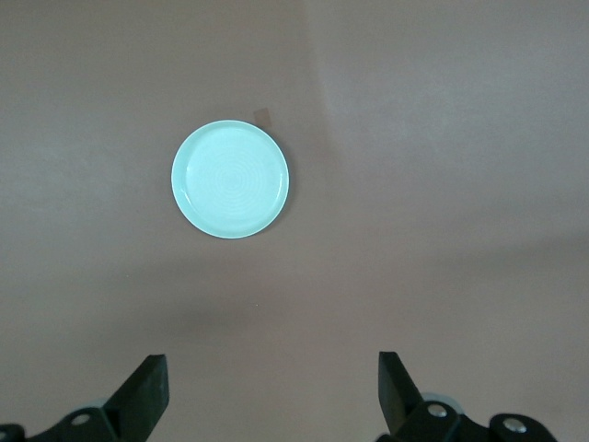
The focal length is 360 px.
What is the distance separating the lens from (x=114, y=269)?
23.33 inches

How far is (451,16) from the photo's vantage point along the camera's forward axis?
1.776 feet

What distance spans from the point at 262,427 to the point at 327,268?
30.8 centimetres

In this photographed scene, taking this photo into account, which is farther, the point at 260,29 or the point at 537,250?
the point at 537,250

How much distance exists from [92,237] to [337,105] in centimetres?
45.3

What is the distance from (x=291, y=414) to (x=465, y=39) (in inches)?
26.72

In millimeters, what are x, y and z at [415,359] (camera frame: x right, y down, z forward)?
(202, 230, 608)

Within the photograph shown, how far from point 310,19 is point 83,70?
364 mm

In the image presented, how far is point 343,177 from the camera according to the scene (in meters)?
0.573

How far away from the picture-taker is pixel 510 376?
61.0cm

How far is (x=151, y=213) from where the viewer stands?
0.582 meters

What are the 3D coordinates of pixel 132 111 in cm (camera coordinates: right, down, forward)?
(-26.1, -17.9, 56.3)

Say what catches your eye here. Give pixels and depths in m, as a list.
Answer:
- green plate (230, 180): 0.574 m

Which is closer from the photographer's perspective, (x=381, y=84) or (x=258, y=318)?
(x=381, y=84)

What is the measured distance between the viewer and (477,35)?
1.783 feet

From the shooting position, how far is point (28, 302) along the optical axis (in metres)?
0.600

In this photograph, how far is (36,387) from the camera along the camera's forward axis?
2.027ft
